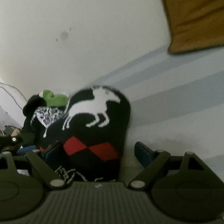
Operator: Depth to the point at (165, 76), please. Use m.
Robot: 0.236
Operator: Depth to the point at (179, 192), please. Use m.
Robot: 0.049
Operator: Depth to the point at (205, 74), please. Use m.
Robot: 0.163
